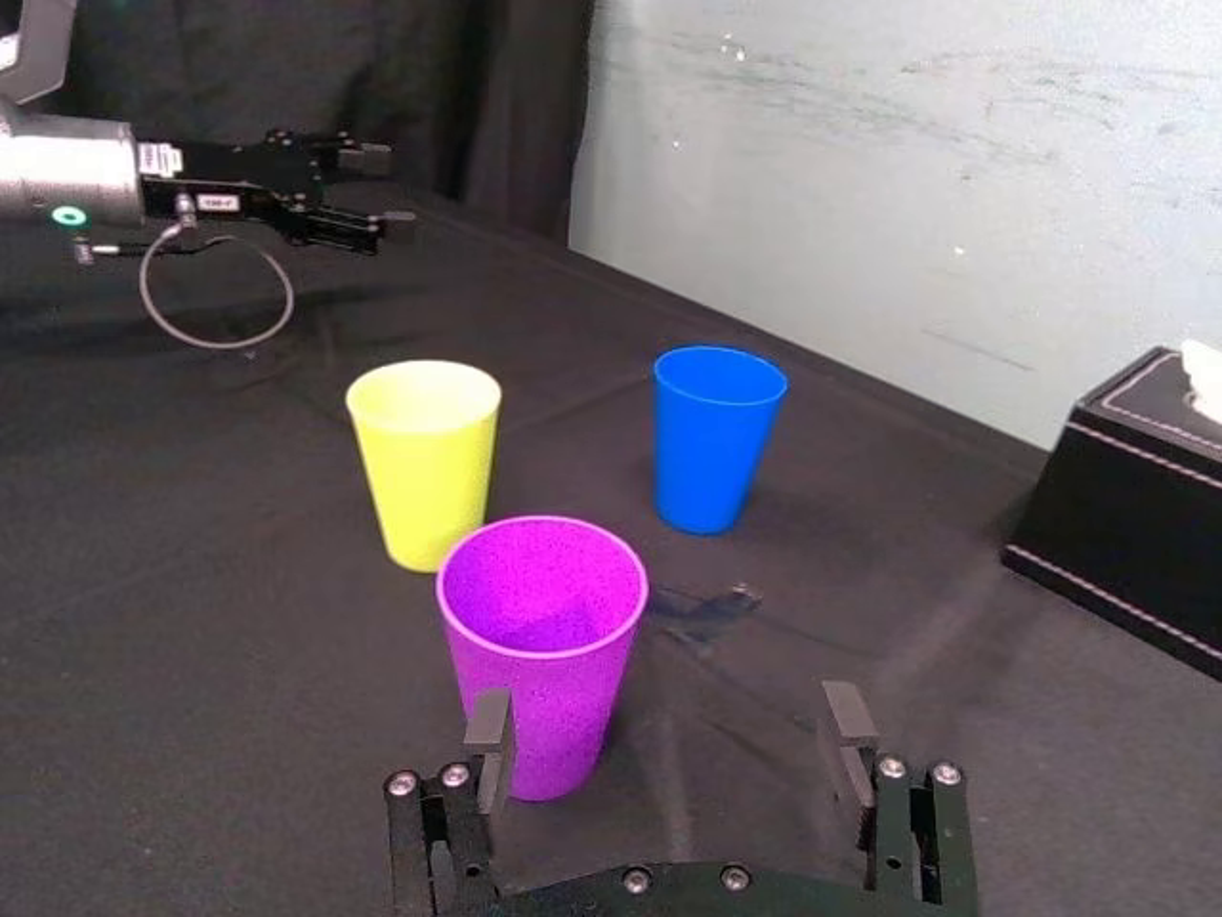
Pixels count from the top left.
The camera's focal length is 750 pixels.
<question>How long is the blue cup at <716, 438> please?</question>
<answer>0.096 m.</answer>
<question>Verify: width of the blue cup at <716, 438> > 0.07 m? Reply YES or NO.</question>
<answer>NO.</answer>
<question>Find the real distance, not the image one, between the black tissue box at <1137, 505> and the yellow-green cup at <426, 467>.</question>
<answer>0.311 m.</answer>
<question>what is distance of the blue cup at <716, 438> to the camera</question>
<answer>0.349 m.</answer>
